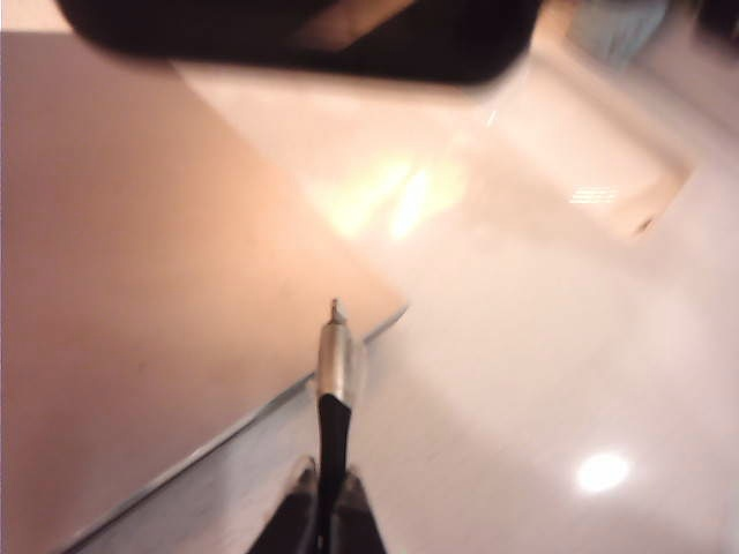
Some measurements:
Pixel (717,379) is 0.0 cm above the table.
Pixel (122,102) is 2.3 cm above the table.
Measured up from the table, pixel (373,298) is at 2.4 cm.
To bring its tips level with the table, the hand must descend 9.6 cm.
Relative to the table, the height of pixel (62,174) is 2.3 cm.
